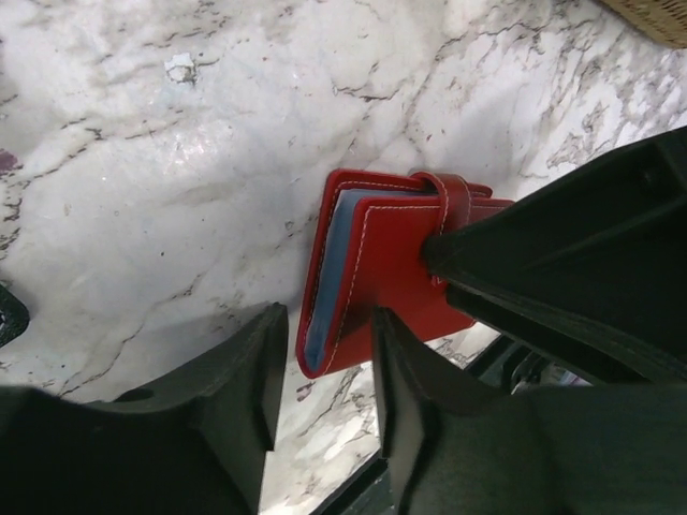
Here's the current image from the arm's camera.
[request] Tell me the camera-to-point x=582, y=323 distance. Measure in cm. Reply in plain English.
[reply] In this image, the depth of point x=582, y=323 is roughly 11.8 cm.
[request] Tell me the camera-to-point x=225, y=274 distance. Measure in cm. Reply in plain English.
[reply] In this image, the depth of point x=225, y=274 is roughly 13.3 cm.
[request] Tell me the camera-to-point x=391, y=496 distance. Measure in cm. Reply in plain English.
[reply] In this image, the depth of point x=391, y=496 is roughly 28.2 cm.
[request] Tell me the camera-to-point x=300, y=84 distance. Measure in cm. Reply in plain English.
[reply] In this image, the depth of point x=300, y=84 is roughly 12.6 cm.
